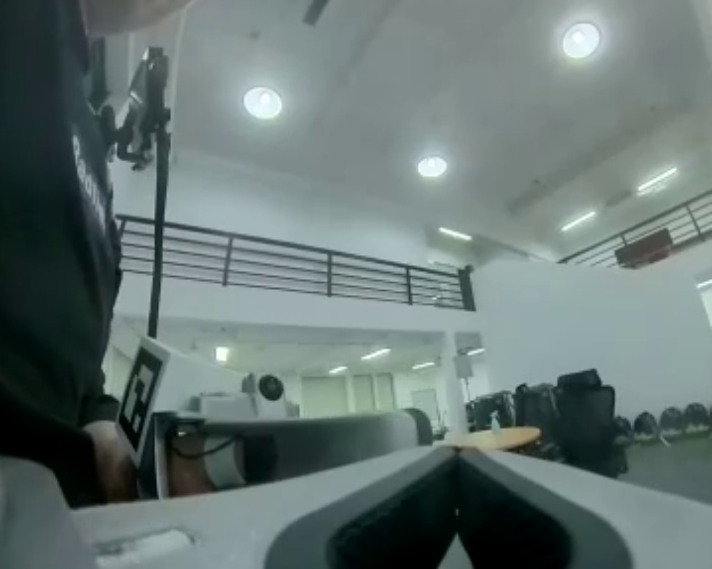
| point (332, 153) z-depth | 521 cm |
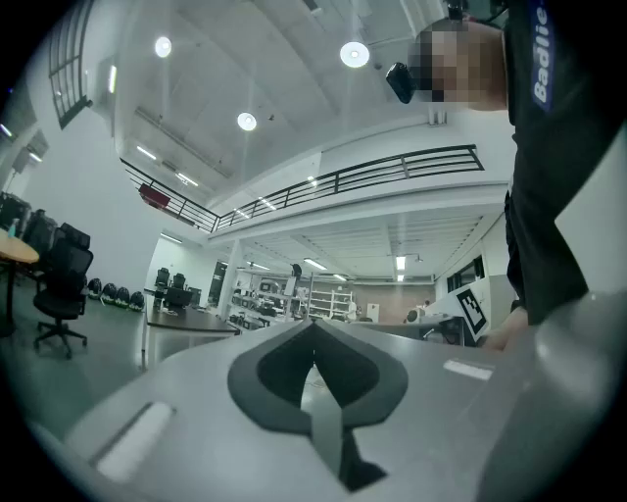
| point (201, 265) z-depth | 514 cm |
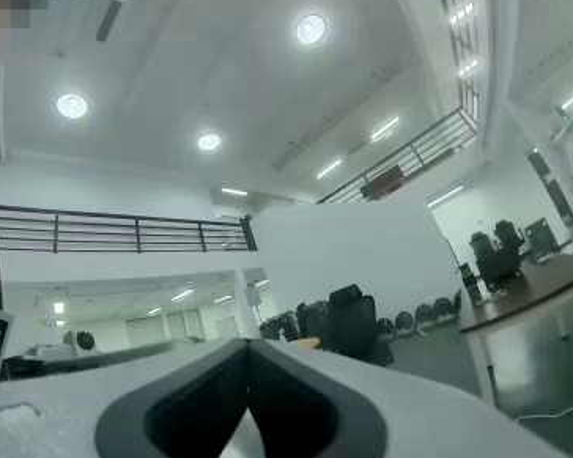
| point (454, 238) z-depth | 542 cm |
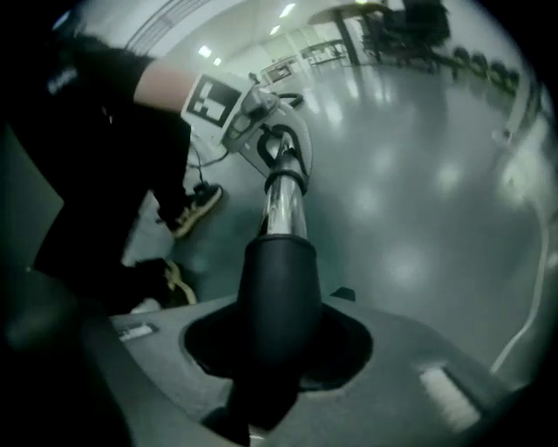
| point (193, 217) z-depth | 51 cm |
